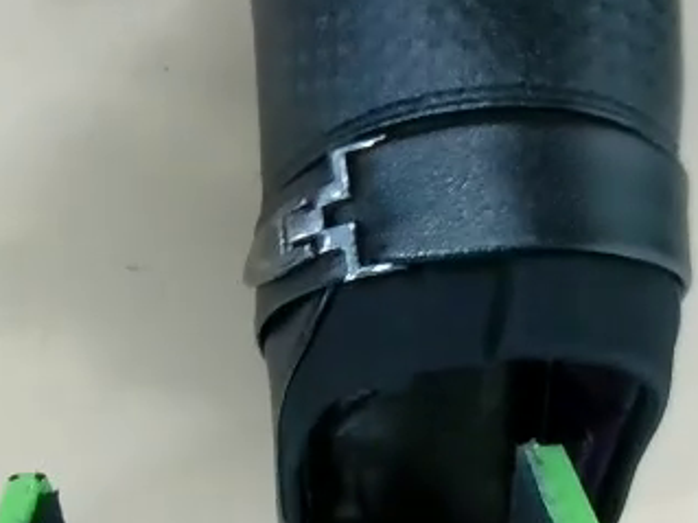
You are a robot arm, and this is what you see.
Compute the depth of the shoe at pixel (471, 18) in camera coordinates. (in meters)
Approximately 0.124 meters.
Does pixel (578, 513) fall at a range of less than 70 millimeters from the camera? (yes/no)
No
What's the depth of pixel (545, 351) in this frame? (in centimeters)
11.3 centimeters from the camera.
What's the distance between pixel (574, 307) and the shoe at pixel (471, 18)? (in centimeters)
Straight line: 4.9 centimeters.
